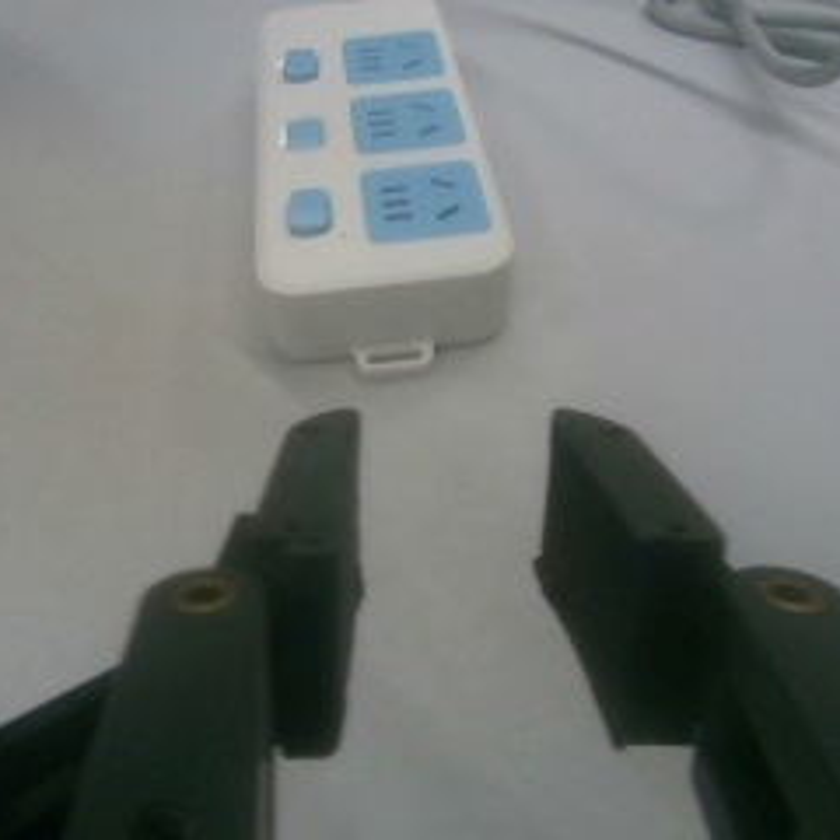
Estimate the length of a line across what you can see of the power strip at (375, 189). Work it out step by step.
Actual size ≈ 7.1 cm
Opposite edges: (257, 189), (495, 189)
Size in pixels = 495 - 257 = 238 px
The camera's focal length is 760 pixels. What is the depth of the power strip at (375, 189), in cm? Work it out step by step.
Distance from the camera = focal length · actual size / size in pixels = 760 · 7.1 / 238 = 22.7 cm
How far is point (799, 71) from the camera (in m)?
0.270
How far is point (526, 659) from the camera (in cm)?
16.9
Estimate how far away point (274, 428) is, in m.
0.211
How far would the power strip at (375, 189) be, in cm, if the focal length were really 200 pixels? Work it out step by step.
Distance from the camera = focal length · actual size / size in pixels = 200 · 7.1 / 238 = 6.0 cm
